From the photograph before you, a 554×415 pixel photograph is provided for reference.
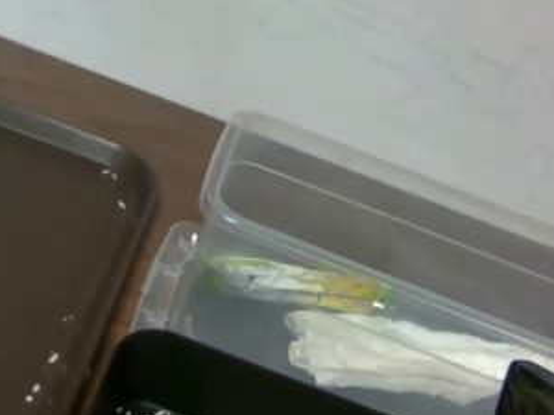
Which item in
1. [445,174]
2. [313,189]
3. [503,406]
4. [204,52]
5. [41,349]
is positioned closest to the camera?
[503,406]

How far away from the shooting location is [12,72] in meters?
0.524

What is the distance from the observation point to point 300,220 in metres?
0.400

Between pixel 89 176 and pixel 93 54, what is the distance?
209mm

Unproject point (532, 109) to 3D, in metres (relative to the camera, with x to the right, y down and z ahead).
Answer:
(0.240, -0.094, 0.605)

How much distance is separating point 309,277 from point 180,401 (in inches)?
4.50

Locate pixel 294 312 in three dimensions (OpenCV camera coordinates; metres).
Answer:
(0.009, 0.062, 0.362)

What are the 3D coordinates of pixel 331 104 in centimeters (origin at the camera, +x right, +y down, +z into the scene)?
(5.2, -10.3, 60.6)

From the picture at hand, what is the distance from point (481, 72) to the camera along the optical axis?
588mm

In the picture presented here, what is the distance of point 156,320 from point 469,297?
0.718 ft

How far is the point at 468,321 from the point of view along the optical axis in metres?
0.411

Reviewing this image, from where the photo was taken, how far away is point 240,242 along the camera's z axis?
0.322 meters

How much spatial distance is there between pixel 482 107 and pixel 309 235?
0.950ft

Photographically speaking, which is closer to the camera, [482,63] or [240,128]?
[240,128]

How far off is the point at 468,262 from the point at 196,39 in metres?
0.328

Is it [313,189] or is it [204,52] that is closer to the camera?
[313,189]

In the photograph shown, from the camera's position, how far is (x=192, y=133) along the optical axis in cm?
56.7

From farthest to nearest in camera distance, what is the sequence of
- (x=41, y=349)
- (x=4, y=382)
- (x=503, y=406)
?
(x=41, y=349), (x=4, y=382), (x=503, y=406)

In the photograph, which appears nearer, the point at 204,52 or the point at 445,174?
the point at 204,52

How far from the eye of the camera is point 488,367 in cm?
40.0

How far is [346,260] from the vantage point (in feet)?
1.138

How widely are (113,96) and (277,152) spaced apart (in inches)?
10.01

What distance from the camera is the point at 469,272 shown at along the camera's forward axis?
421mm
